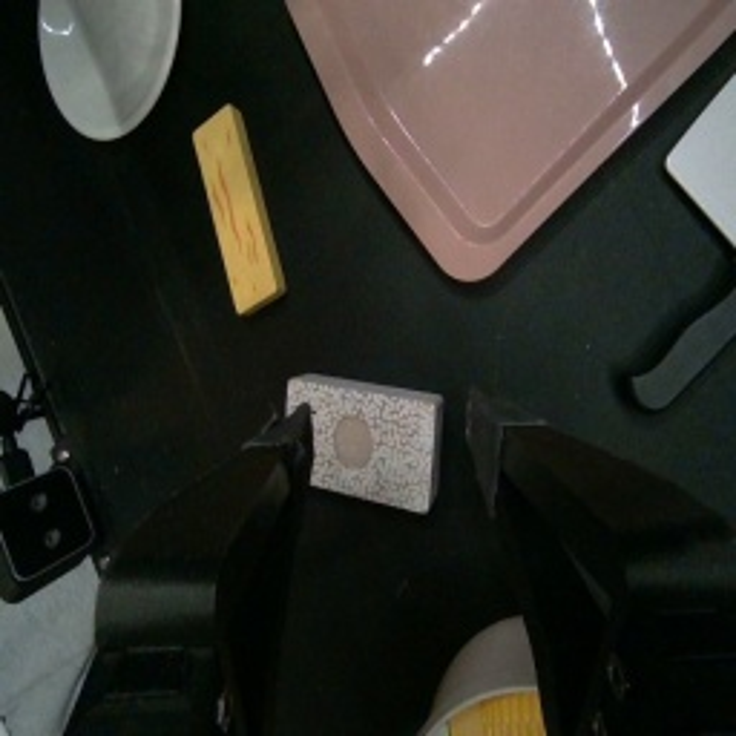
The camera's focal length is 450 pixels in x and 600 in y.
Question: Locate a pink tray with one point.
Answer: (530, 116)

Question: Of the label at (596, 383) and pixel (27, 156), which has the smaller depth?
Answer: The camera can't see the label from here.

